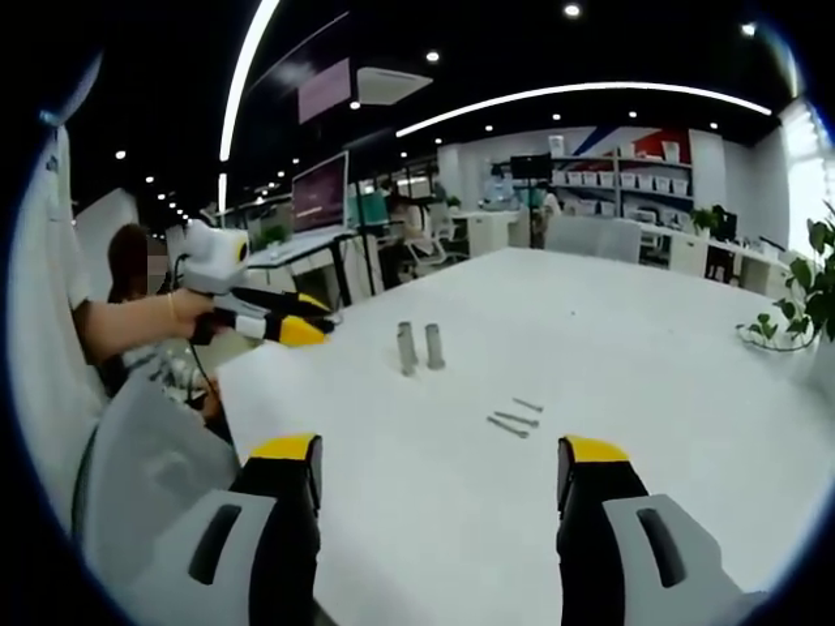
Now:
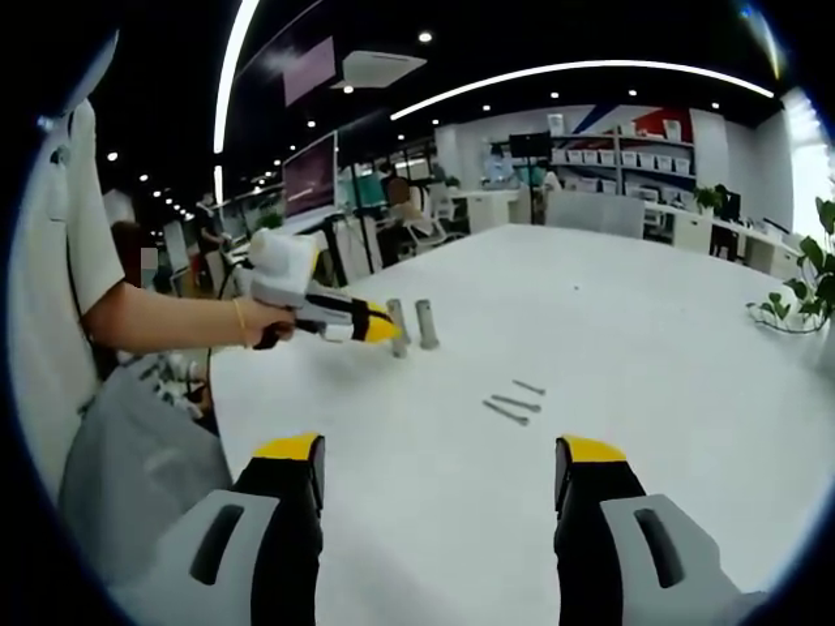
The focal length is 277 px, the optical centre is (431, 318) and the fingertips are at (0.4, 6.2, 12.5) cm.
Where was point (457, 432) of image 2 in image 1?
[462, 444]
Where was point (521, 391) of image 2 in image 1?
[521, 408]
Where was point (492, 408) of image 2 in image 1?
[494, 423]
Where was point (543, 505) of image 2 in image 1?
[542, 517]
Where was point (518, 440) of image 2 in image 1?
[518, 454]
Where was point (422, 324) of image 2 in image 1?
[430, 346]
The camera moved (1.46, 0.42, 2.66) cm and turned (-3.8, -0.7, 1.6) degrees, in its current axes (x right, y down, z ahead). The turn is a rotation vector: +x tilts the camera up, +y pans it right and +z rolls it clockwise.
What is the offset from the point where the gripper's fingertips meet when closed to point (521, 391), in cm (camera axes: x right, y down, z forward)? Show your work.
Match in image 1: (521, 408)
Lens distortion: small
Without the rotation = (521, 408) rotated by (3.8, 0.7, -1.6) degrees = (525, 386)
Disparity in y = 386 - 391 = -5 px, too small to triangulate
Estimated depth ≈ 27.1 cm
Right of the camera ≈ 9.4 cm
Down from the camera ≈ 7.7 cm
From the fingertips = (right, down, depth) - fingertips = (9.4, 7.7, 27.1) - (0.4, 6.2, 12.5) = (9.0, 1.5, 14.6) cm
Between the fingers? no
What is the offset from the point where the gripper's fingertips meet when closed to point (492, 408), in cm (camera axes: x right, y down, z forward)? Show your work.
Match in image 1: (494, 423)
Lens distortion: small
Without the rotation = (494, 423) rotated by (3.8, 0.7, -1.6) degrees = (499, 401)
Disparity in x = 499 - 492 = 7 px, too small to triangulate
Estimated depth ≈ 25.7 cm
Right of the camera ≈ 6.0 cm
Down from the camera ≈ 8.9 cm
From the fingertips = (right, down, depth) - fingertips = (6.0, 8.9, 25.7) - (0.4, 6.2, 12.5) = (5.6, 2.7, 13.2) cm
Between the fingers? no
